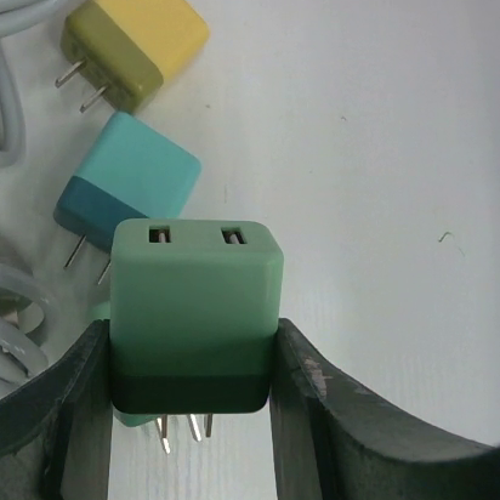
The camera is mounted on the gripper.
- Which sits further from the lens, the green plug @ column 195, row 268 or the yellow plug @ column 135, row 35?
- The yellow plug
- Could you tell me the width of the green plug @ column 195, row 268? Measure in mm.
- 39mm
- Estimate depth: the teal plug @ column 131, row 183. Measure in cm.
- 19.2cm
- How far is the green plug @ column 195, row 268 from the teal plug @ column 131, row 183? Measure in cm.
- 8.5cm
